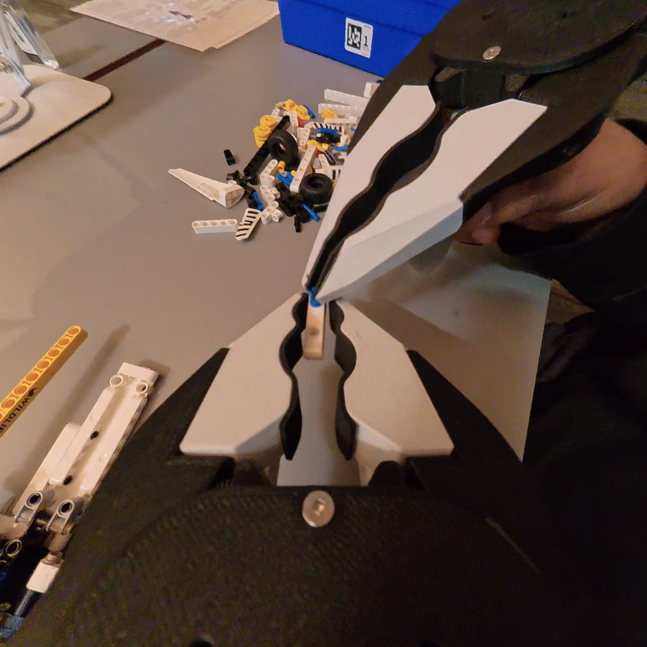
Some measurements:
The distance from the camera to the surface at (294,162) exceeds that to the surface at (207,295) by 0.07 metres.
The distance from the camera to the surface at (332,43) exceeds that to the surface at (203,183) by 0.12 metres.
The distance from the camera to the surface at (146,194) exceeds that to the surface at (266,548) by 0.22 metres.
From where the picture was taken, the surface at (465,201) is about 0.09 metres away.
The estimated distance from the surface at (146,194) to the surface at (465,201) is 0.29 metres.
